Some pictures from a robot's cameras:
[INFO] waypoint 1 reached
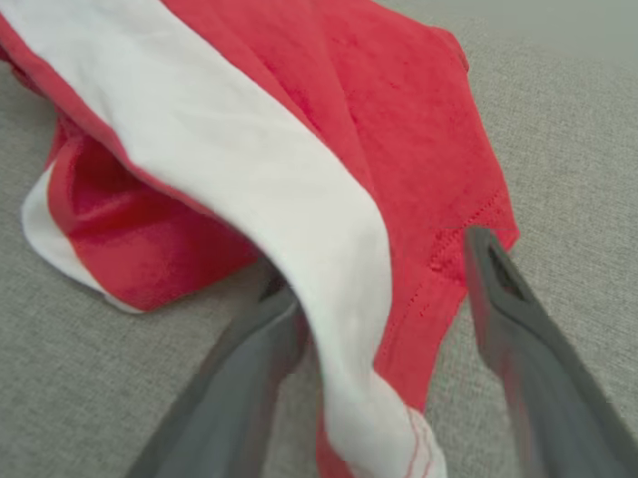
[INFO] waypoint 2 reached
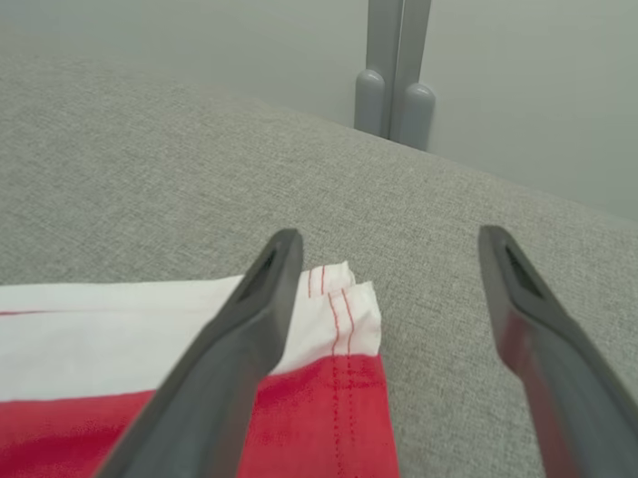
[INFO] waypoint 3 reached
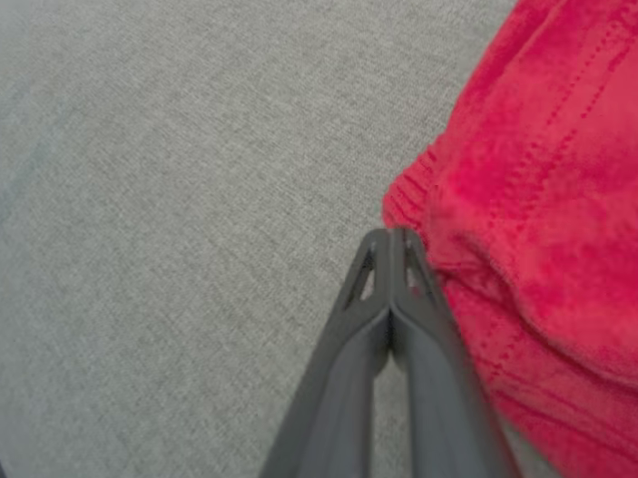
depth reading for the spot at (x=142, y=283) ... 15.9 cm.
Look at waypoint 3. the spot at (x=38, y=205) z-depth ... 20.0 cm.
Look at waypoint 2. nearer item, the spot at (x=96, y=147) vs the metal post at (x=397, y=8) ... The spot at (x=96, y=147).
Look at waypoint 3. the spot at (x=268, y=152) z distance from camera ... 16.2 cm.
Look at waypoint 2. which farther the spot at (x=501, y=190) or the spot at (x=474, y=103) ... The spot at (x=474, y=103).
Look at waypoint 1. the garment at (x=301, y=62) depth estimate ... 13.9 cm.
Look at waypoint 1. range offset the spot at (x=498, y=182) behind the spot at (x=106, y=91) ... 3.0 cm.
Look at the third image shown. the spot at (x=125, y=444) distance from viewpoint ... 13.9 cm.
